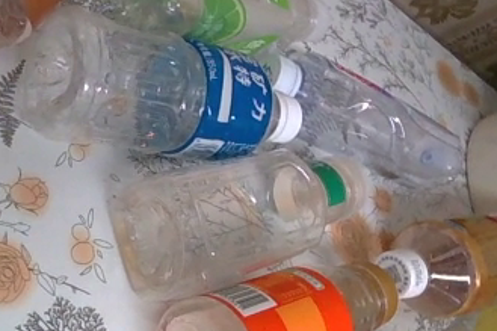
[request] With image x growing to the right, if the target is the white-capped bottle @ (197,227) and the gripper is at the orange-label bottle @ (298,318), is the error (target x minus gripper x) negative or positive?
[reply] Negative
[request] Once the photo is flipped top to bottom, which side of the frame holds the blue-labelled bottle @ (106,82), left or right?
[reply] Left
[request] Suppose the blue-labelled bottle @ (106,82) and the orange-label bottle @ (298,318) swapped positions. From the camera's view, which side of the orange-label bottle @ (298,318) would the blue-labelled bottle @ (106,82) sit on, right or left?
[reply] Right
